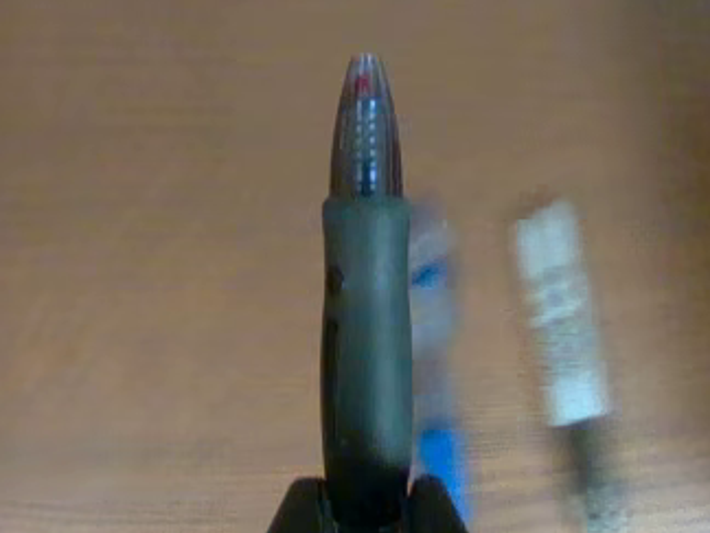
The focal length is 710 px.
<question>Depth of the point at [167, 334] from the viewer? Round it. Tell me briefly.</question>
<answer>About 11 inches.</answer>
<question>Depth reading at the point at [601, 466]? Round it. Tell me briefly.</question>
<answer>Close to 11 inches.</answer>
<question>Quick one: depth of the point at [527, 439]? Round it. Tell me briefly.</question>
<answer>That's 11 inches.</answer>
<question>Straight-line distance, the point at [207, 213] to the point at [172, 257]? Round it. Tell me briefly.</question>
<answer>Somewhere around 1 inch.</answer>
<question>What's the distance between the point at [106, 264] and the point at [601, 466]? Round it. Tell me briefly.</question>
<answer>About 9 inches apart.</answer>
<question>What depth would a depth sensor at the camera report for the point at [106, 264]? Round it. Tell me briefly.</question>
<answer>Roughly 11 inches from the viewpoint.</answer>
<question>distance camera the point at [172, 257]
Round it. Tell me briefly.</question>
<answer>Approximately 11 inches.</answer>
<question>Measure the point at [167, 334] to the point at [527, 439], straight line. Round it. Tell me briefly.</question>
<answer>approx 6 inches</answer>
